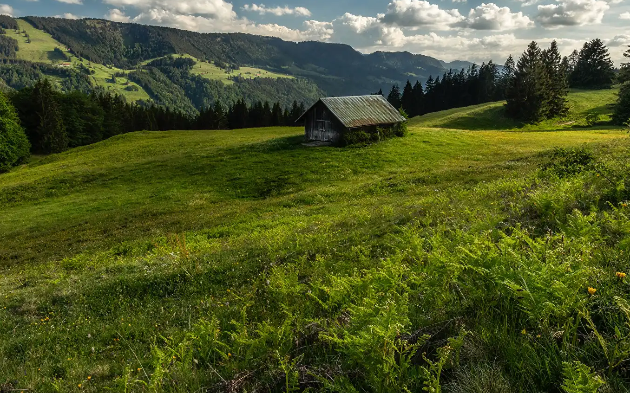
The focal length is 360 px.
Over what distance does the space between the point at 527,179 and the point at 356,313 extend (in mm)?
11673

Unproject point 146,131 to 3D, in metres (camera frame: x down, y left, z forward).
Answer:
(-13.03, 33.20, 69.26)

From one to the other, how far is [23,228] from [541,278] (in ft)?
97.3

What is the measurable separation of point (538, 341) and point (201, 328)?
13.1 feet

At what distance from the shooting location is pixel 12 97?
221 ft

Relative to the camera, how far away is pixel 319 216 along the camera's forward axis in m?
16.2

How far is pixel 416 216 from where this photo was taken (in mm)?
11339

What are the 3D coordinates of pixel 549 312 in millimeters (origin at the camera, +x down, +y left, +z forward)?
(950, -1941, 3099)

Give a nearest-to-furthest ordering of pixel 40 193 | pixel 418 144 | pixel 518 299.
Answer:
pixel 518 299, pixel 40 193, pixel 418 144

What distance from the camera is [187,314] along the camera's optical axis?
742 centimetres

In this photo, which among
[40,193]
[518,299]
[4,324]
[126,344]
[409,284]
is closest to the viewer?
[518,299]

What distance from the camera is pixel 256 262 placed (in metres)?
9.74

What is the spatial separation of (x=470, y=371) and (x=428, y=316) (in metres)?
1.01

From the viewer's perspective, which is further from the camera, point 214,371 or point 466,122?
point 466,122

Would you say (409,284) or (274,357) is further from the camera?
(409,284)

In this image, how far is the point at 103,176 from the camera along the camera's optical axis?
36077 millimetres

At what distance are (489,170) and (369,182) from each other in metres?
7.67

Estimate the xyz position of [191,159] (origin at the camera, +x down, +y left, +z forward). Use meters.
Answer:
(-4.14, 13.59, 39.13)

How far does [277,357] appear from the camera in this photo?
4.02 meters

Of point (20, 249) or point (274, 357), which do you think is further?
point (20, 249)

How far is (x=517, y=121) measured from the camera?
69.7 meters

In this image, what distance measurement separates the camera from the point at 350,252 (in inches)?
351

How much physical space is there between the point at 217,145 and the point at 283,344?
45619 mm
